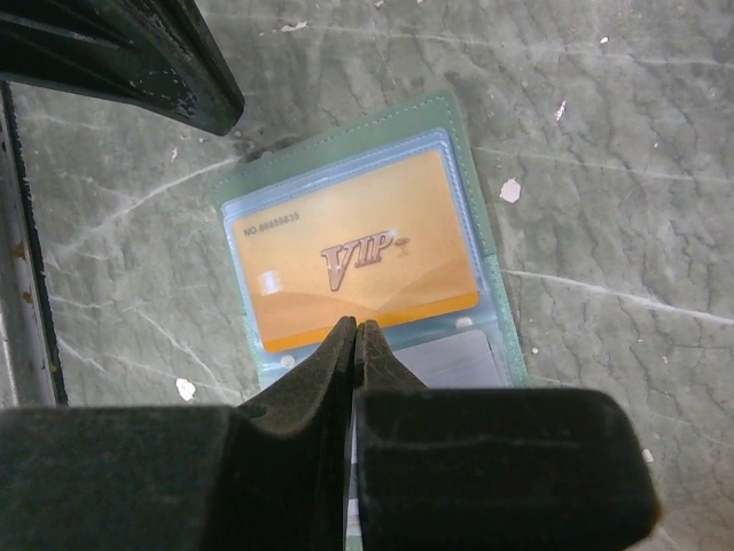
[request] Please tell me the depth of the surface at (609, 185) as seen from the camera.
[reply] 5.7 inches
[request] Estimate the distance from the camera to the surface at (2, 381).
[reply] 9.3 inches
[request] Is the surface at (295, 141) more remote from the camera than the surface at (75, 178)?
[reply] No
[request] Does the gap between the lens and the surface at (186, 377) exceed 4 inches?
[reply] Yes
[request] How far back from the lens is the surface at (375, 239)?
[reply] 6.3 inches
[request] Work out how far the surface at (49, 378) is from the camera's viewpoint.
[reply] 9.6 inches
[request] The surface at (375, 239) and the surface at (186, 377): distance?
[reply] 4.3 inches
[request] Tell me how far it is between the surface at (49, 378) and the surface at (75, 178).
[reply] 4.4 inches
